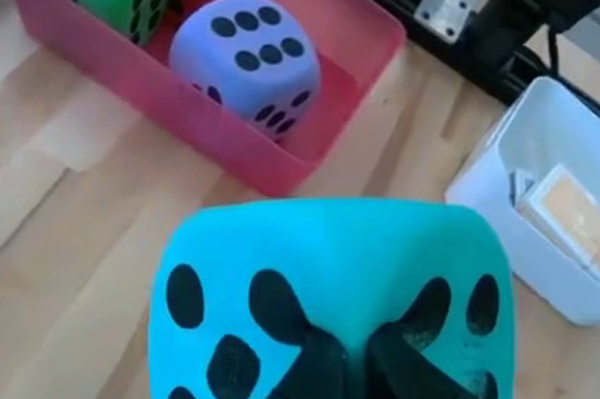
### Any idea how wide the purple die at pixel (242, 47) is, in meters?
0.097 meters.

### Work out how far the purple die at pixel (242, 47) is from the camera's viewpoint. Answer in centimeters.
33.0 centimeters.

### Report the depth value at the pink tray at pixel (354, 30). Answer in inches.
17.7 inches.

